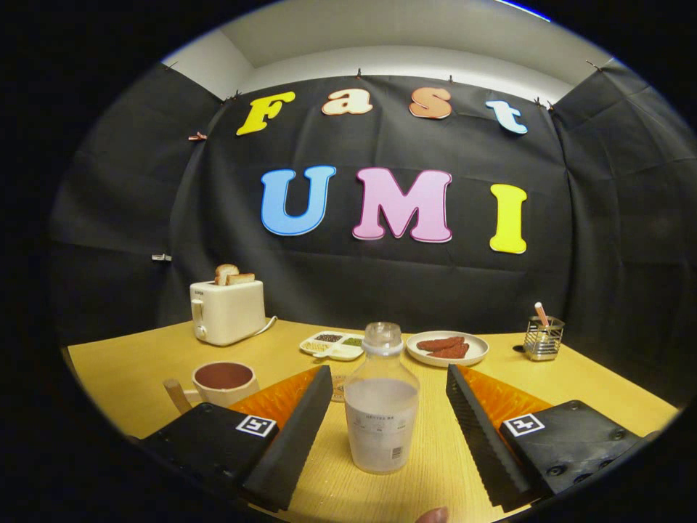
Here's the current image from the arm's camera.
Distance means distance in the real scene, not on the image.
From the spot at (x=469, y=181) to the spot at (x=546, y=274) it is 0.50 m.
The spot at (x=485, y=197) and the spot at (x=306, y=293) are 0.77 m apart.
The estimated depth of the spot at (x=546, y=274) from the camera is 0.65 m.
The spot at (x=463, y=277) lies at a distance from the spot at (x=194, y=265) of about 1.18 m.
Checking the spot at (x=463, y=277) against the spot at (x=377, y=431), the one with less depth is the spot at (x=377, y=431).
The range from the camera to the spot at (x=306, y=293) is 0.85 m.
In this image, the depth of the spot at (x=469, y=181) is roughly 0.74 m.
